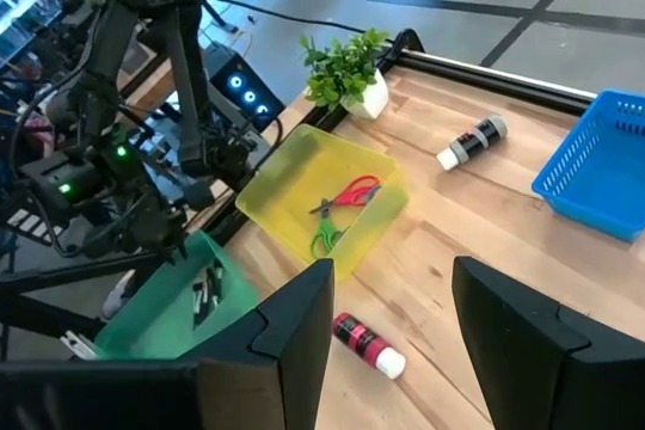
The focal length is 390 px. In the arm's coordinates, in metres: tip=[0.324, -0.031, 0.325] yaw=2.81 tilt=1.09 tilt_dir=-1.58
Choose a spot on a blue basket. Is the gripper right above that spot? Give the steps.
Blue basket: pixel (607, 179)
Going straight down, the gripper lands at: (573, 428)
Offset right in the image ≈ 0.107 m
Offset up in the image ≈ 0.243 m
Image right, in the arm's axes = (cos(yaw), sin(yaw)) = (cos(2.81), sin(2.81)) = (-0.946, 0.326)
Image up, in the arm's axes = (-sin(yaw), cos(yaw)) = (-0.326, -0.946)
Move = offset right × image right + offset up × image up = 0.107 × (-0.946, 0.326) + 0.243 × (-0.326, -0.946) = (-0.180, -0.195) m
New position = tip + move = (0.324, -0.031) + (-0.180, -0.195) = (0.144, -0.226) m
Distance to move = √((-0.180)² + (-0.195)²) = 0.265 m
Lined up (within 0.02 m)? 0.265 ≥ 0.02, so no
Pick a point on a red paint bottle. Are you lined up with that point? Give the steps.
Red paint bottle: pixel (364, 342)
Going straight down, the gripper lands at: (573, 428)
Offset right in the image ≈ -0.189 m
Offset up in the image ≈ 0.097 m
Image right, in the arm's axes = (cos(yaw), sin(yaw)) = (cos(2.81), sin(2.81)) = (-0.946, 0.326)
Image up, in the arm's axes = (-sin(yaw), cos(yaw)) = (-0.326, -0.946)
Move = offset right × image right + offset up × image up = -0.189 × (-0.946, 0.326) + 0.097 × (-0.326, -0.946) = (0.147, -0.153) m
New position = tip + move = (0.324, -0.031) + (0.147, -0.153) = (0.471, -0.184) m
Distance to move = √(0.147² + (-0.153)²) = 0.212 m
Lined up (within 0.02 m)? 0.212 ≥ 0.02, so no
